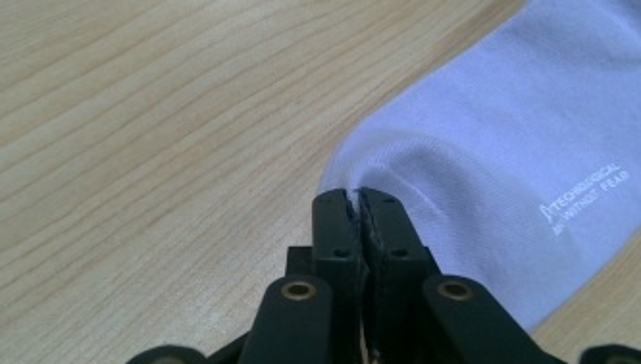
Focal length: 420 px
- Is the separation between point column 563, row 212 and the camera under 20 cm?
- yes
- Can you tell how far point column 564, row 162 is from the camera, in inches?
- 5.4 in
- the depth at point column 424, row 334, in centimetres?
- 7.0 cm
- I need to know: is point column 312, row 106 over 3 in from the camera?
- yes
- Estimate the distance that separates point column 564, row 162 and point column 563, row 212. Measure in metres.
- 0.023 m
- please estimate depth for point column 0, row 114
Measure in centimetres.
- 14.0 cm
